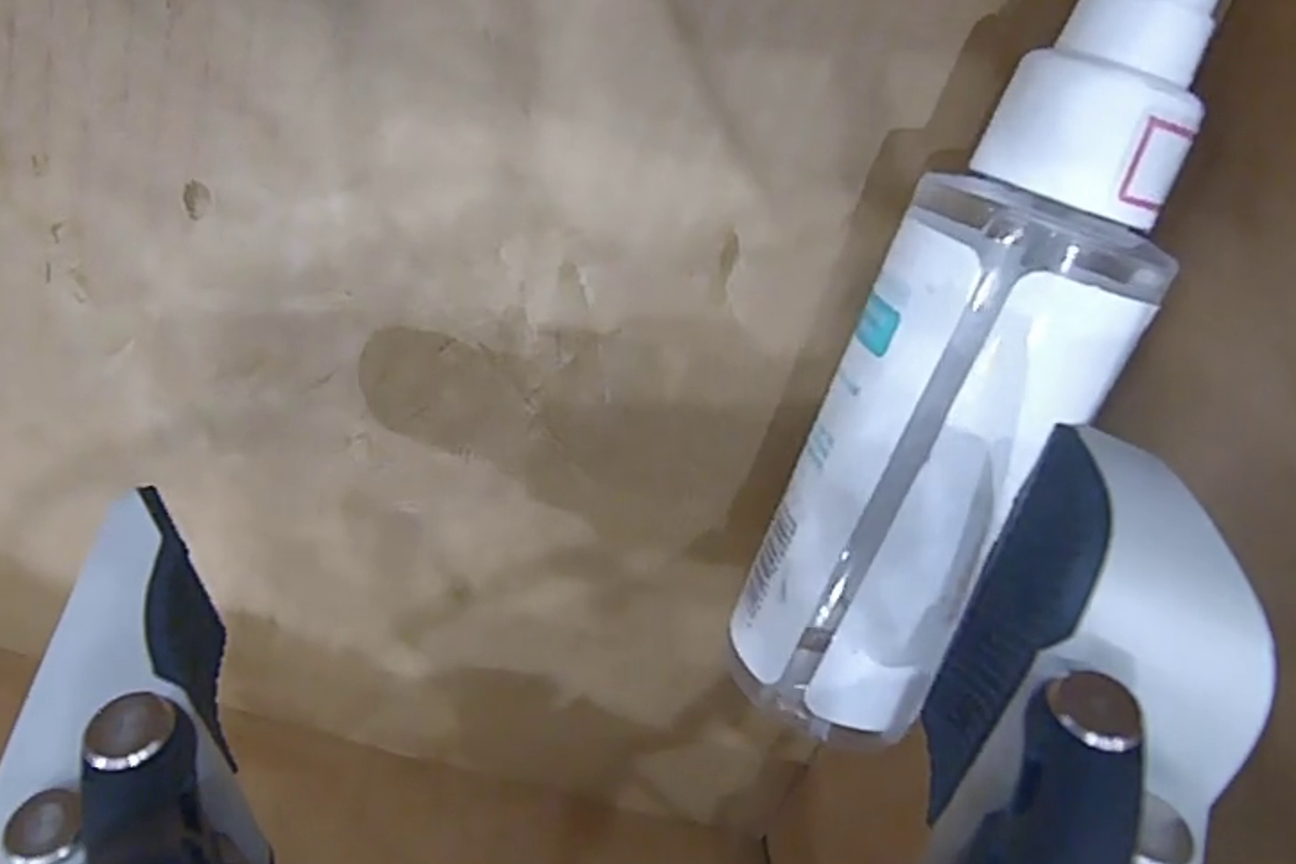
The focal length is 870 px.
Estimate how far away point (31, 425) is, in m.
0.174
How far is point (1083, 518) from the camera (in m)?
0.090
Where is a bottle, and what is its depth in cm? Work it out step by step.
Location: (1020, 285)
Edges: (894, 244), (1115, 376)
Size in the image = sqrt((1115 - 894)^2 + (376 - 244)^2) = 257 px
Actual size: about 3.8 cm
Depth = focal length * actual size / size in the image = 870 * 3.8 / 257 = 12.9 cm
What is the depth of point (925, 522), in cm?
13.6
